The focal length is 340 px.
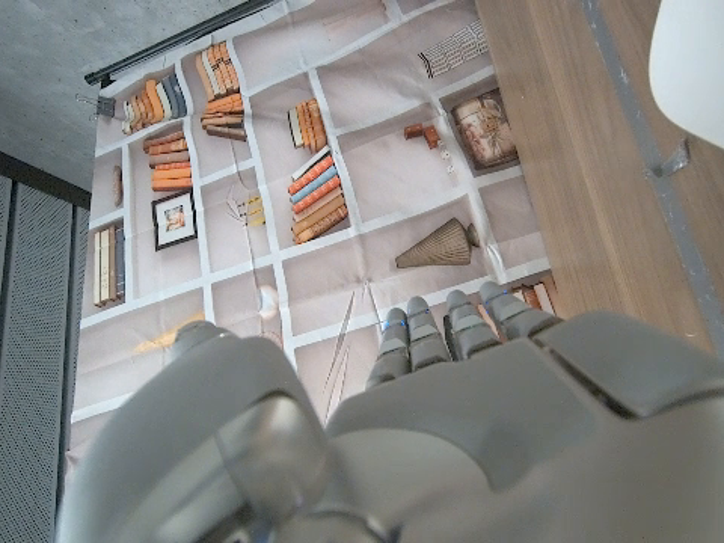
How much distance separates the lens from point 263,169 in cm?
67.0

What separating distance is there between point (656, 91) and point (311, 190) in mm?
516

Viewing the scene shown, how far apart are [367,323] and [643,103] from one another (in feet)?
1.317

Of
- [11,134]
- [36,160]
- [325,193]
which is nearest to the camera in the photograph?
[325,193]

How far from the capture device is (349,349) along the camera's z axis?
52.6 cm

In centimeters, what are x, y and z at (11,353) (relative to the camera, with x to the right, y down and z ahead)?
(-109.4, 23.9, 112.9)

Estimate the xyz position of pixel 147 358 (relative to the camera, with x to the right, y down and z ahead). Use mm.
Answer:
(-379, 143, 622)

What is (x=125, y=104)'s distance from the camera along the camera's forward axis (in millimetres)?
845

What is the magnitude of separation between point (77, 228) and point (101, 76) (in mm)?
731

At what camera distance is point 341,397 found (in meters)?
0.509

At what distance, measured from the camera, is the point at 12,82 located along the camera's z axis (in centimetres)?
102.9

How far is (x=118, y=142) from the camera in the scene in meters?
0.810

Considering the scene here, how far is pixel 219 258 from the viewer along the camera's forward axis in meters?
0.642

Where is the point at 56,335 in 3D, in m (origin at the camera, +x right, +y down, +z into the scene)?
(-1.056, 0.207, 1.242)

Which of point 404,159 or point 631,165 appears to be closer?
point 631,165

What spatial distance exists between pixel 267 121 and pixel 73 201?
1.170 m

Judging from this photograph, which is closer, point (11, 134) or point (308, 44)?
point (308, 44)

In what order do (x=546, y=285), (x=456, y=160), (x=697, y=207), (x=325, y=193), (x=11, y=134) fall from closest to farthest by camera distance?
(x=697, y=207) < (x=546, y=285) < (x=456, y=160) < (x=325, y=193) < (x=11, y=134)

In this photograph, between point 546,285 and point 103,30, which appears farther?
point 103,30

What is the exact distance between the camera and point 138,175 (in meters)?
0.761

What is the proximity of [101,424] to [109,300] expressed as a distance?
20.8cm

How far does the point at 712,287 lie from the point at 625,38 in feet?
0.593

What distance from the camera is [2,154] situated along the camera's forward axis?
1.245 m
